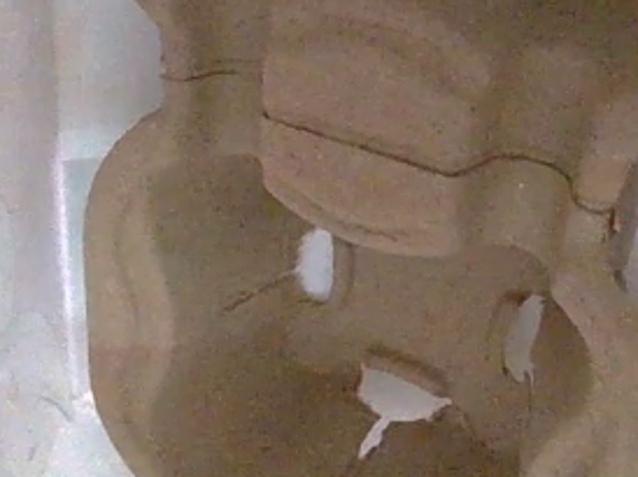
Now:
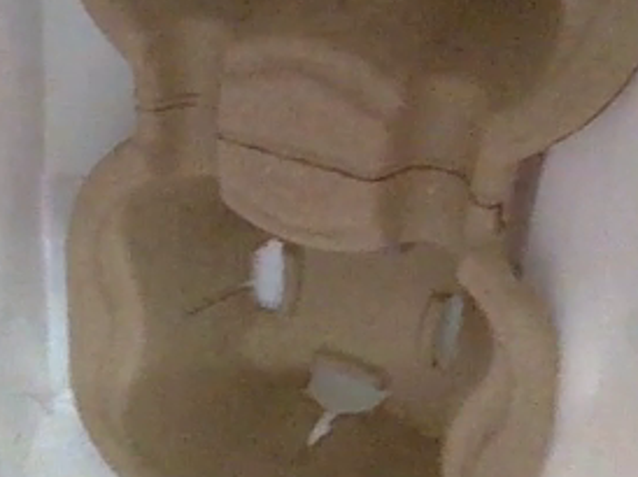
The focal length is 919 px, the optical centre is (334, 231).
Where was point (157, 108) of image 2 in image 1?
[188, 76]
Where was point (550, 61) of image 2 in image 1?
out of view
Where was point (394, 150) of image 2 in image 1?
[479, 137]
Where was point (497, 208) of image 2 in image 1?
[608, 213]
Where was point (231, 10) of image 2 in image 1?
out of view
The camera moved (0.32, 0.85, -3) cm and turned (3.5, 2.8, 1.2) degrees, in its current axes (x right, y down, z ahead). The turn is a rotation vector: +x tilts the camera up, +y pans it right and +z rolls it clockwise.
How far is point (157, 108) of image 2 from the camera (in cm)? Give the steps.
Same point in image 1: (188, 76)
Lens distortion: small
Corrected for the turn = (188, 76) rotated by (-3.5, -2.8, -1.2) degrees = (140, 136)
Shift in y = 136 - 108 = 28 px
Pixels from centre = 136 - 231 = -95 px
Depth = (focal length * move down - pixels from centre * move ahead) / shift = (919 * 0.85 - (-95) * (-3)) / 28 = (781.15 - 285) / 28 = 496.15 / 28 = 17.7 cm
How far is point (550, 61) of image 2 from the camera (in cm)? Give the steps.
Same point in image 1: out of view, so can't triangulate
Depth by eye ≈ 13.9 cm
